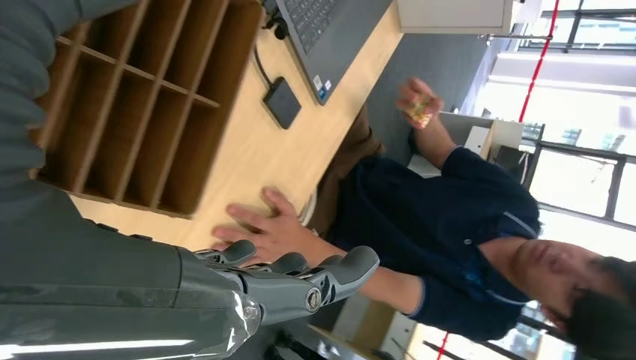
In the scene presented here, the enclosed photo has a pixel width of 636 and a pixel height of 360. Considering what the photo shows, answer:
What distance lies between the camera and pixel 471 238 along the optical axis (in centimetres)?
64.3

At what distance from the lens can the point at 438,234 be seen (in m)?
0.66

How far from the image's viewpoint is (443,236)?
0.65 metres

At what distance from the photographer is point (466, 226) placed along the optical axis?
648mm

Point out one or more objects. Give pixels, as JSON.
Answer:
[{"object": "wooden table", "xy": [248, 154]}]

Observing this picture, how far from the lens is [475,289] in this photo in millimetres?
611

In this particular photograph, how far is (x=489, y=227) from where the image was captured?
2.104 feet
